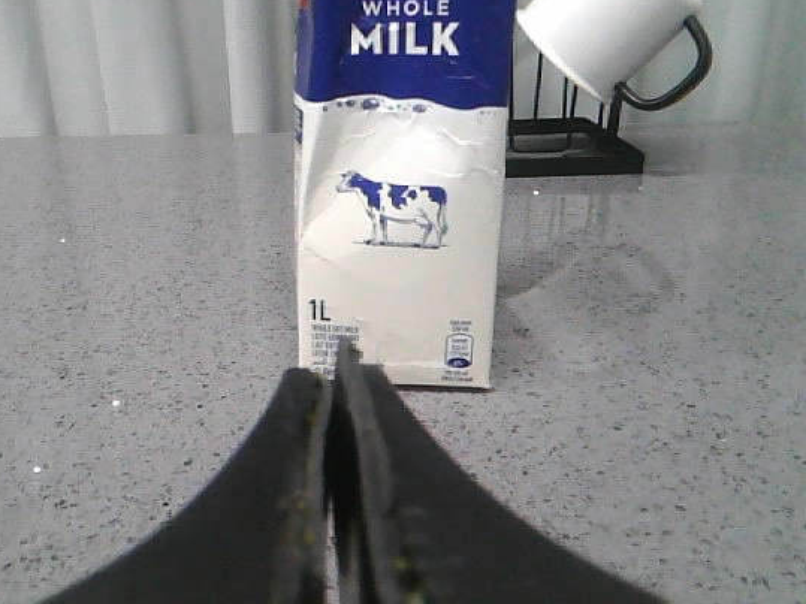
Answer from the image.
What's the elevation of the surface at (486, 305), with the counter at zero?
approx. 40 mm

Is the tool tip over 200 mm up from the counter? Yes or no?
no

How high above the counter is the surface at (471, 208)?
approx. 79 mm

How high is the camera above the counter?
approx. 165 mm

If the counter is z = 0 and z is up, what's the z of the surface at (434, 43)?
approx. 134 mm

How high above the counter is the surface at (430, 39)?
approx. 135 mm

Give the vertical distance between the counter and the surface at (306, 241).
approx. 65 mm

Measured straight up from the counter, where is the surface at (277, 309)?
approx. 0 mm

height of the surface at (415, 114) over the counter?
approx. 111 mm

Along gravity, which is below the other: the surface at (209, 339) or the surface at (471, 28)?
the surface at (209, 339)

